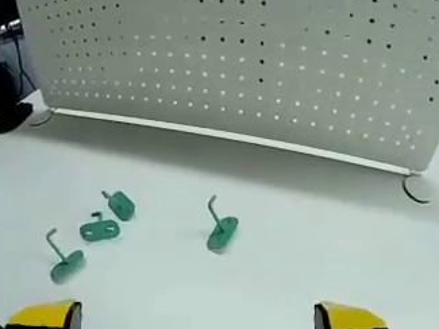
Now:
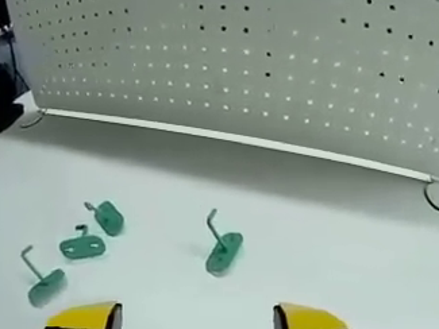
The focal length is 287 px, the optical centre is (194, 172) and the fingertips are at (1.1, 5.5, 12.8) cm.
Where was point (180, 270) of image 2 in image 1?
[185, 250]
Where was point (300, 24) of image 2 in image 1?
[289, 36]
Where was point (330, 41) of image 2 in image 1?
[316, 50]
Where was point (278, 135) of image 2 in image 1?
[269, 133]
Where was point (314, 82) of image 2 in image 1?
[301, 87]
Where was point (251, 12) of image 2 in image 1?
[247, 25]
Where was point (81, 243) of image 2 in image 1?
[98, 227]
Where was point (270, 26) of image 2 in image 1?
[263, 37]
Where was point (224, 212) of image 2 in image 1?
[223, 199]
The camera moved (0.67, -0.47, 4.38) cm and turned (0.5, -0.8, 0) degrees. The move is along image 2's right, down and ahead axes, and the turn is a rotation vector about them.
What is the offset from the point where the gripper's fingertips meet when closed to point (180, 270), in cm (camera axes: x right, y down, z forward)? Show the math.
Same point in image 1: (185, 250)
Lens distortion: too large to triangulate
Depth ≈ 24.3 cm
Right of the camera ≈ -1.2 cm
Down from the camera ≈ 8.7 cm
Offset = (right, down, depth) - fingertips = (-1.2, 8.7, 24.3) - (1.1, 5.5, 12.8) = (-2.3, 3.2, 11.5) cm
Would closing now pinch that exact spot? no
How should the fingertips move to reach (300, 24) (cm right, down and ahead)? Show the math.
Same point in image 1: (289, 36)
Lens distortion: too large to triangulate
Depth ≈ 25.5 cm
Right of the camera ≈ 11.1 cm
Down from the camera ≈ -15.4 cm
Offset = (right, down, depth) - fingertips = (11.1, -15.4, 25.5) - (1.1, 5.5, 12.8) = (10.0, -20.9, 12.7) cm
Would closing now pinch that exact spot? no
